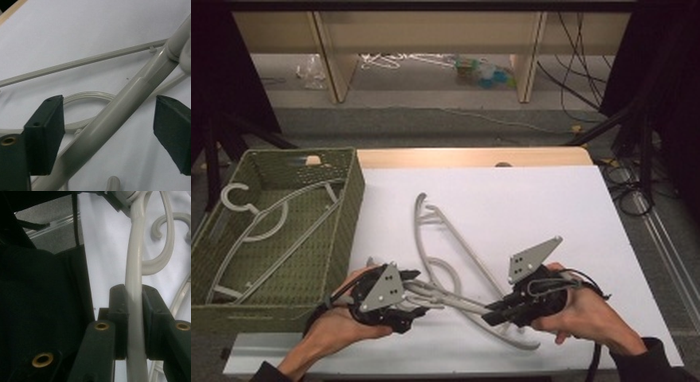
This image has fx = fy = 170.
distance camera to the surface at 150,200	28.0 centimetres
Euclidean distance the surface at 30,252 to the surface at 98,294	19.6 centimetres
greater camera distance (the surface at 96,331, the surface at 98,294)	the surface at 98,294
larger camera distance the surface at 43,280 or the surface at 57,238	the surface at 57,238
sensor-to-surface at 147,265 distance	10.9 centimetres
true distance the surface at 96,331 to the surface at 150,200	28.2 centimetres
